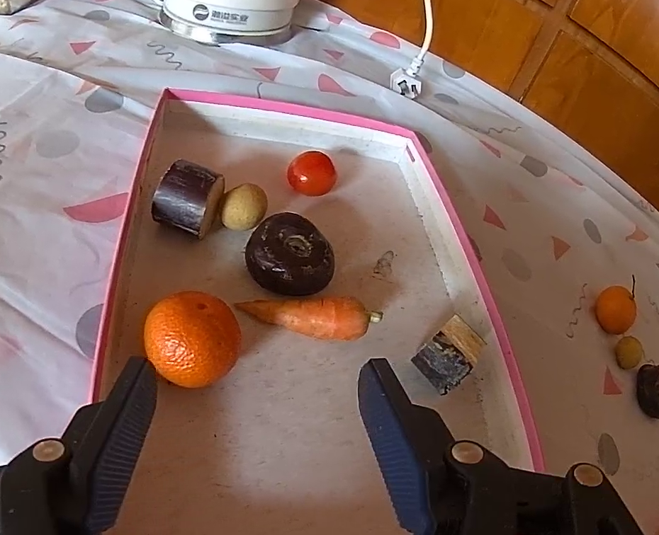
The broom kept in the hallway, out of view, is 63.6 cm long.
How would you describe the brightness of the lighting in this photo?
Bright and clear
Range to the pink-rimmed tray located at (502, 349)? Give it in centimeters. Tell me briefly.
21cm, roughly.
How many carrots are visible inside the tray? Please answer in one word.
One
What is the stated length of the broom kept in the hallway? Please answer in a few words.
63.6 cm
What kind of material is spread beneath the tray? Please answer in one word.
Cloth
